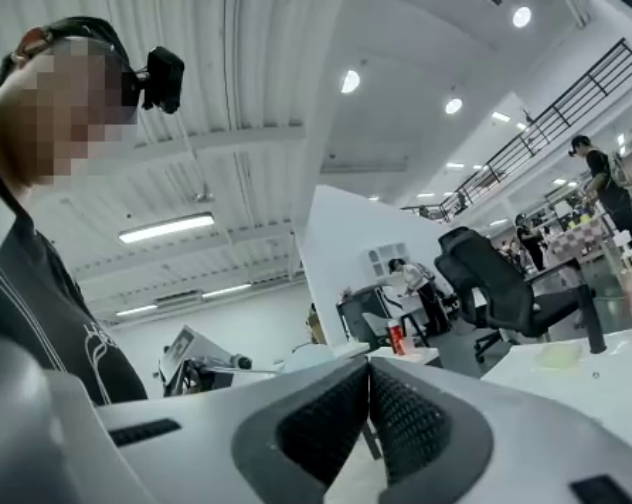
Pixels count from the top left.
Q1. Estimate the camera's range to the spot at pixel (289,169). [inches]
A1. 107.0 in.

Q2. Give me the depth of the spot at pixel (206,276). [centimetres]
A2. 515.4 cm.

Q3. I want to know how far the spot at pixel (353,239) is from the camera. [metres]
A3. 4.300 m.

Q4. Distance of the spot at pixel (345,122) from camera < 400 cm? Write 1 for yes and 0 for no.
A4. 0

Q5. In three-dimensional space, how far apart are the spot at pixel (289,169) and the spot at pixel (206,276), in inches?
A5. 147.4 in.

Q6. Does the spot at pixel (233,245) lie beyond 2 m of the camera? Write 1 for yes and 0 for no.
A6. 1

